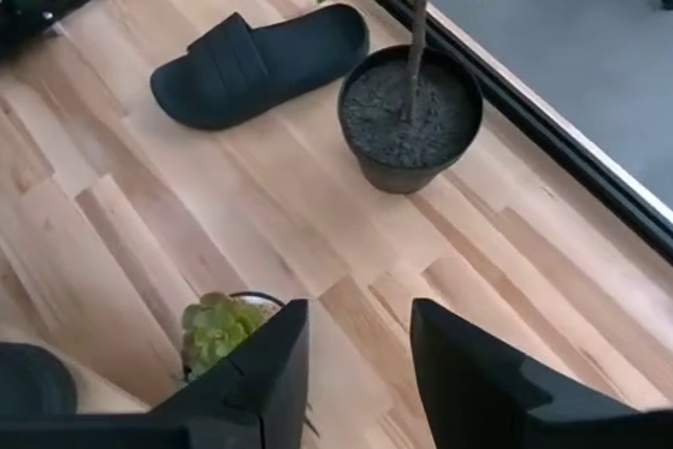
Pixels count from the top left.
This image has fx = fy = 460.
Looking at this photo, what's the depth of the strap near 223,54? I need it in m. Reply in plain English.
In this image, the depth of the strap near 223,54 is roughly 0.480 m.
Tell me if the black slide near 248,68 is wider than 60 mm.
yes
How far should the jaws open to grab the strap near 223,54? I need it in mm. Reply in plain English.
The real width of the strap near 223,54 is roughly 70 mm.
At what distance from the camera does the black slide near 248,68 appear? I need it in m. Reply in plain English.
The distance from the camera to the black slide near 248,68 is 0.483 m.
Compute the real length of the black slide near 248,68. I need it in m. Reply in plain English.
The physical length of the black slide near 248,68 comes to roughly 0.245 m.
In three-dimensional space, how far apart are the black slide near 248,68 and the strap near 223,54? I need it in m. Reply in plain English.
A string stretched from the black slide near 248,68 to the strap near 223,54 would measure 0.030 m.
